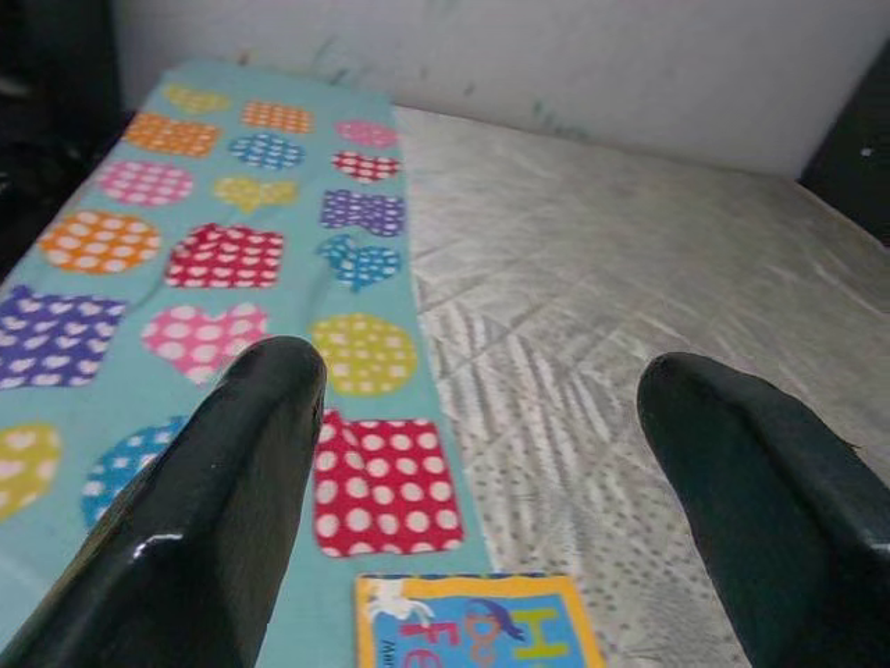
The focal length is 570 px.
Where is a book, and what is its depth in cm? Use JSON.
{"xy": [480, 622], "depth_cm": 43.2}
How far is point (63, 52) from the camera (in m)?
0.990
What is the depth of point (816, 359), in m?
0.891
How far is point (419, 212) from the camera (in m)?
0.956
